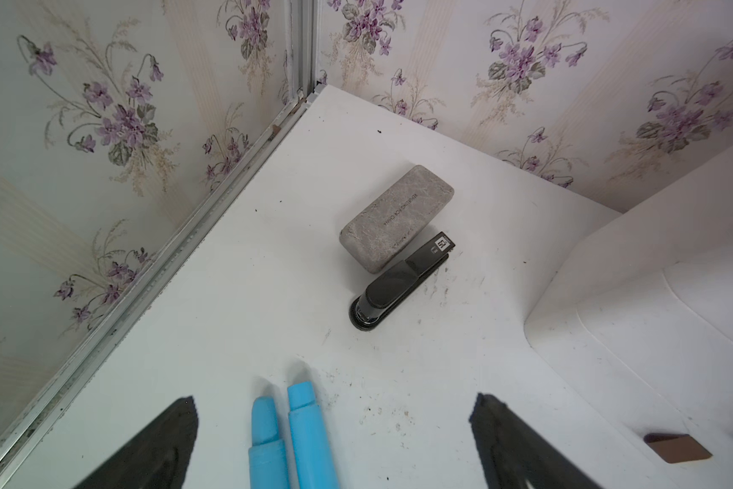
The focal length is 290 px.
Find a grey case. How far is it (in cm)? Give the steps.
Location: (399, 214)
Edges: (378, 197), (415, 235)
Size in pixels = √((415 − 378)² + (235 − 197)²) = 53 px
Real size ≈ 6.5 cm
Depth = focal length × real size / size in pixels = 290 × 6.5 / 53 = 35.6 cm
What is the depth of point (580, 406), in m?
0.306
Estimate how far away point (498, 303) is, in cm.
35.2
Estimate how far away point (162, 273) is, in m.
0.372
